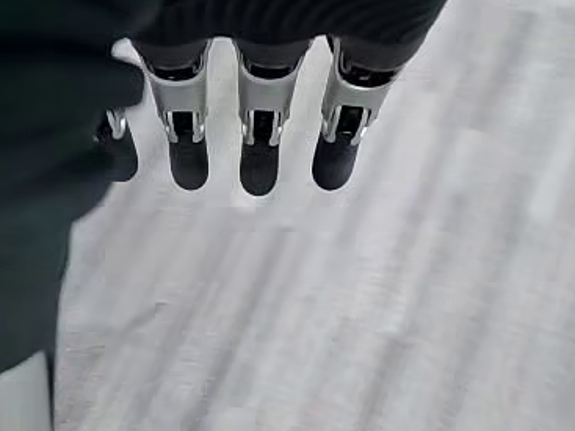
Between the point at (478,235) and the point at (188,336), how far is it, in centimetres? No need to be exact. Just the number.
38
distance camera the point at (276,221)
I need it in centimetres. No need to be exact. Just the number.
64
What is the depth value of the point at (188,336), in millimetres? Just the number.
582
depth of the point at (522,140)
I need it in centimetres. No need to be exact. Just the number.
70
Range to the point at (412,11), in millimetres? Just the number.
94
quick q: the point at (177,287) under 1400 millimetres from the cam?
yes
